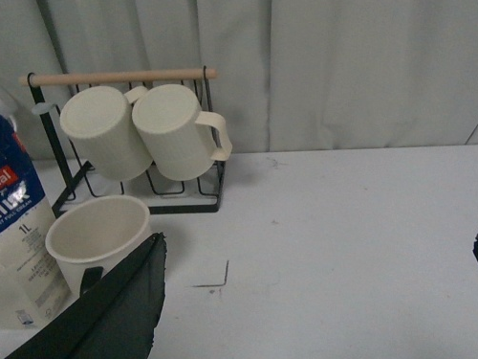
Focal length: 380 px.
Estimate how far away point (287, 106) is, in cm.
57.5
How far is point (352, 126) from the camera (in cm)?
60.8
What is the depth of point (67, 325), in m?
0.068
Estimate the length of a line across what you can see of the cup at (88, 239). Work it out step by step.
Actual size ≈ 9.3 cm
Opposite edges: (58, 264), (139, 200)
Size in pixels = sqrt((139 - 58)^2 + (264 - 200)^2) = 103 px
